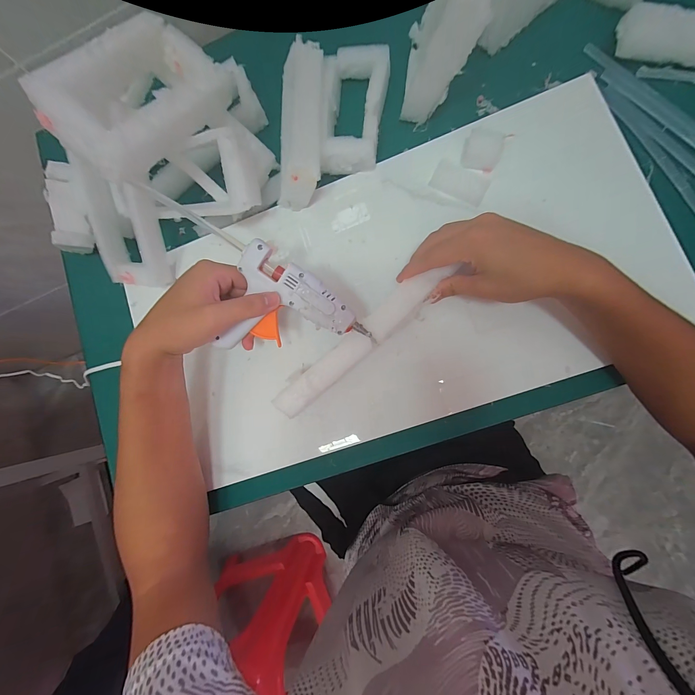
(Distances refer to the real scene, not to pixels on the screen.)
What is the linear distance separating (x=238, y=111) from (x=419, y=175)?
23.6 centimetres

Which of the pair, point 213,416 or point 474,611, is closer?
point 474,611

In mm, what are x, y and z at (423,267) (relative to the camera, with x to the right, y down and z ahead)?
(74, -78, 292)

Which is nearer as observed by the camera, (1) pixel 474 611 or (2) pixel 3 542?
(1) pixel 474 611

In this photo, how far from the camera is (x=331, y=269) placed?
349 millimetres

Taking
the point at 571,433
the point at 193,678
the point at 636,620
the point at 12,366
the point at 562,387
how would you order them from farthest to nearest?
the point at 12,366
the point at 571,433
the point at 562,387
the point at 193,678
the point at 636,620

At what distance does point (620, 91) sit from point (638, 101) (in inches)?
0.86

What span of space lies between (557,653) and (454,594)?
6.4 cm

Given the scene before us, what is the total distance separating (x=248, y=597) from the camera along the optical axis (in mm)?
1128

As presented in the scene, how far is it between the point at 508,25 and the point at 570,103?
0.119 meters

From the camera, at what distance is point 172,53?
0.956 feet

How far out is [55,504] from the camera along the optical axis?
1.223 m

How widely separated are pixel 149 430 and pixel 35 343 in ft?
4.053

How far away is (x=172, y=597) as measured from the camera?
0.270 metres

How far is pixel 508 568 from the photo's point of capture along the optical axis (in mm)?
254

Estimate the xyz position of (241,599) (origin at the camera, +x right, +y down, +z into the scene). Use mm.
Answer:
(-400, 948, 1127)

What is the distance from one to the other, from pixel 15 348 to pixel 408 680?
1.487 metres

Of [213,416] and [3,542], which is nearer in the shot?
[213,416]

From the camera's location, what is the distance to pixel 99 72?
261mm

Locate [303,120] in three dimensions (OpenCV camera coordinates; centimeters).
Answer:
(-4.7, -24.4, 32.2)

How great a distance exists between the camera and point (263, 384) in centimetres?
35.5

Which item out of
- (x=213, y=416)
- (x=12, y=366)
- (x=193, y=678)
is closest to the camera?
(x=193, y=678)

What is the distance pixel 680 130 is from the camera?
1.031 ft
